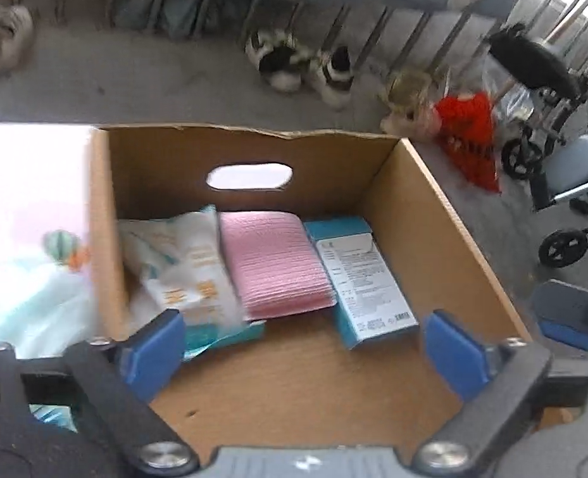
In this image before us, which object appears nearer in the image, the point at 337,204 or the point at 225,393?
the point at 225,393

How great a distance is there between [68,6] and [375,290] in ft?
4.463

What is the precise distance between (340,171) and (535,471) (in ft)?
1.321

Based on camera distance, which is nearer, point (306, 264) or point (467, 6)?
point (306, 264)

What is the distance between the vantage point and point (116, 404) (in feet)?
0.241

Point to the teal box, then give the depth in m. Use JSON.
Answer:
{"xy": [360, 282], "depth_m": 0.427}

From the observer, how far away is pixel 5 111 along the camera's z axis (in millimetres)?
980

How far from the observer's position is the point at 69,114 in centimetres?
105.2

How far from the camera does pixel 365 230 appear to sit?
47.2 centimetres

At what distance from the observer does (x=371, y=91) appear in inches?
63.22

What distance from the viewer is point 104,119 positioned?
1086mm

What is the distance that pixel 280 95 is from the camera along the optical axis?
1.395m

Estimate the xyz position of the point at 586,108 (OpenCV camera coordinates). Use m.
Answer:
(1.162, -0.498, 1.566)

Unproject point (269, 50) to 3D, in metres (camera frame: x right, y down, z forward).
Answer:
(-0.076, -0.573, 1.367)

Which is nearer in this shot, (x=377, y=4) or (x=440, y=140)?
(x=377, y=4)

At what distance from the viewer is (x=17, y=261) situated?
24.5 centimetres

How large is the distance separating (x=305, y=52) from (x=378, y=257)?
3.650 feet

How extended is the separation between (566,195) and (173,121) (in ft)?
3.437
